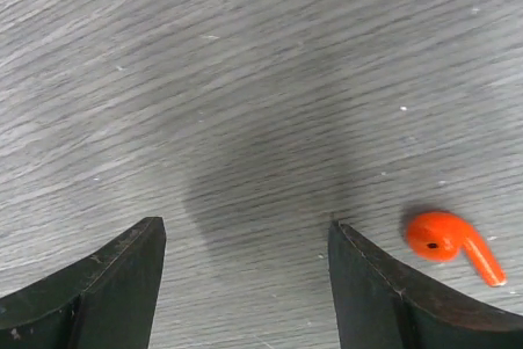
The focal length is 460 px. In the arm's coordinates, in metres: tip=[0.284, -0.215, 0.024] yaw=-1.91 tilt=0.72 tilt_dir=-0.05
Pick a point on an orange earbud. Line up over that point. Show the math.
Orange earbud: pixel (437, 234)
Going straight down, the gripper lands at: (251, 220)
Offset right in the picture ≈ 0.061 m
Offset up in the picture ≈ 0.002 m
Picture right, in the arm's axes = (cos(yaw), sin(yaw)) = (cos(-1.91), sin(-1.91)) = (-0.333, -0.943)
Picture up, in the arm's axes = (-sin(yaw), cos(yaw)) = (0.943, -0.333)
Move = offset right × picture right + offset up × picture up = 0.061 × (-0.333, -0.943) + 0.002 × (0.943, -0.333) = (-0.018, -0.058) m
Goal = tip + move = (0.284, -0.215) + (-0.018, -0.058) = (0.266, -0.273) m
Distance to move = √((-0.018)² + (-0.058)²) = 0.061 m
Lined up before the move (within 0.02 m)? 0.061 ≥ 0.02, so no
